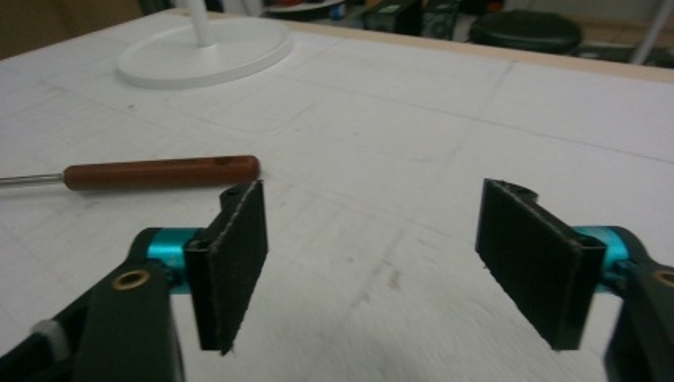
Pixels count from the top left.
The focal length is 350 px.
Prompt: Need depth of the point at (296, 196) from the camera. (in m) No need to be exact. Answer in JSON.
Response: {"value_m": 0.22}

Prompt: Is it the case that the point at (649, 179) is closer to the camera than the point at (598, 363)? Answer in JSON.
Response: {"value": false}

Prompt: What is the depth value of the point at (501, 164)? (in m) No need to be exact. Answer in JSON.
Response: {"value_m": 0.23}

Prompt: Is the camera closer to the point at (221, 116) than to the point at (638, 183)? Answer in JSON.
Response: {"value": false}

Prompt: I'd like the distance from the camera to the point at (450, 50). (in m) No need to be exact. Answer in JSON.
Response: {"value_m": 0.38}

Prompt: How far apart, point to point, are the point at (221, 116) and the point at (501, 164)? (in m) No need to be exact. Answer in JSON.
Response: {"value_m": 0.23}

